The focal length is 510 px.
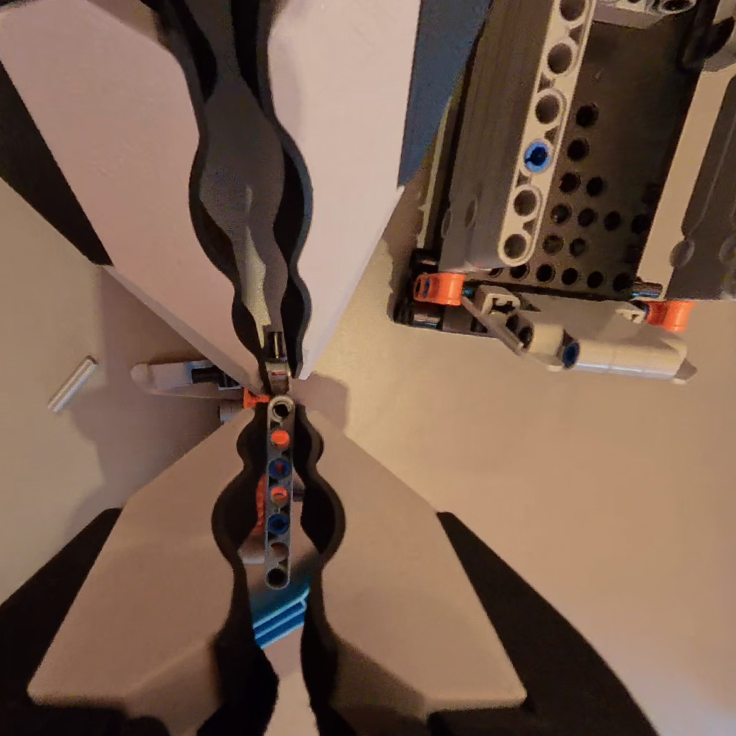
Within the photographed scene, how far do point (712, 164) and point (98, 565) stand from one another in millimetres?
177

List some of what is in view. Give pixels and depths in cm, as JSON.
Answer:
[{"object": "grey holed beam", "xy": [278, 501], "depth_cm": 13.3}]

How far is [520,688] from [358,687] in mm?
21

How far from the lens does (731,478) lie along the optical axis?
22.5cm

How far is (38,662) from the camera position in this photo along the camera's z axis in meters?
0.053

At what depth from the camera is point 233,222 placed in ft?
0.562

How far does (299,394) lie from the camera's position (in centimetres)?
18.3

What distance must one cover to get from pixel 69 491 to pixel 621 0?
0.708ft

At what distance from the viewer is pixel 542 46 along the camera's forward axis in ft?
0.369

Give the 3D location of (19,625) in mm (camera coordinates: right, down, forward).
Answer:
(-49, 36, 58)

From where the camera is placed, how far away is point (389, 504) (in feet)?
0.310

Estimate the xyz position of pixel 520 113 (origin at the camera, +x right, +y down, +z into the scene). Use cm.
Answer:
(2.7, -4.7, 11.7)

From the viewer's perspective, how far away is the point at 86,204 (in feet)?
0.296

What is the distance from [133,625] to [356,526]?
0.041 meters

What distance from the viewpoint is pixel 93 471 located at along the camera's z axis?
16.9cm
